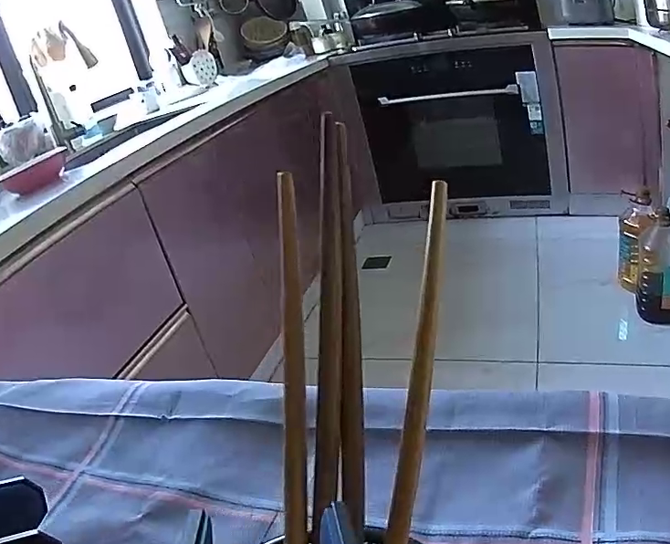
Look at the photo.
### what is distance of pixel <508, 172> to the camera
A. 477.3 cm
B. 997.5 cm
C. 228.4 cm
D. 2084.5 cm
C. 228.4 cm

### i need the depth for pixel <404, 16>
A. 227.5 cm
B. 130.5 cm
A. 227.5 cm

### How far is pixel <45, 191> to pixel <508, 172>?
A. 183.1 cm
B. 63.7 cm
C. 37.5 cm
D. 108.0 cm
A. 183.1 cm

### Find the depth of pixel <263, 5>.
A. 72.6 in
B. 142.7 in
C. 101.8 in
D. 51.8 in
C. 101.8 in

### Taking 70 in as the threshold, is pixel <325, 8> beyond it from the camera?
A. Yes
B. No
A. Yes

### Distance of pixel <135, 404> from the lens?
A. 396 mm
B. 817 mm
A. 396 mm

